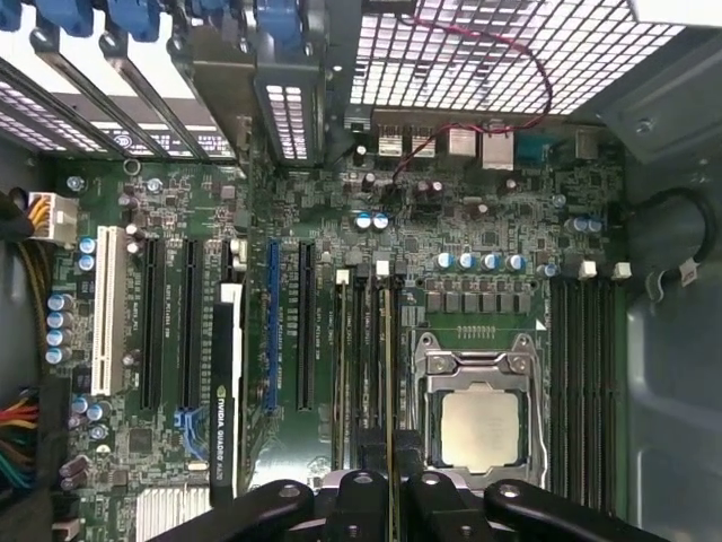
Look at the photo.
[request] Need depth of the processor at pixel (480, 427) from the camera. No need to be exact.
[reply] 24 cm.
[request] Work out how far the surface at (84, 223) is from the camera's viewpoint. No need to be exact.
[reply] 24 cm.
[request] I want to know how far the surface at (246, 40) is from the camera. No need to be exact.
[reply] 14 cm.
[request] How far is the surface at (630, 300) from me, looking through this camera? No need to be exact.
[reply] 26 cm.
